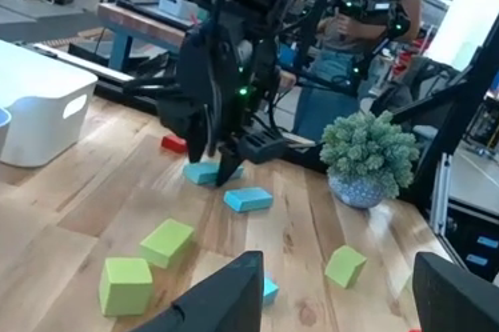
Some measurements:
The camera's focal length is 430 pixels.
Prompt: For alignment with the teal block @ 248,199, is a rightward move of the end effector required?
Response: No

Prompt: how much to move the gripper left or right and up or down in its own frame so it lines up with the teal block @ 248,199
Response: Left: 0.085 m; down: 0.130 m

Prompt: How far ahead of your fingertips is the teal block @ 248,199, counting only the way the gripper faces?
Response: 0.413 m

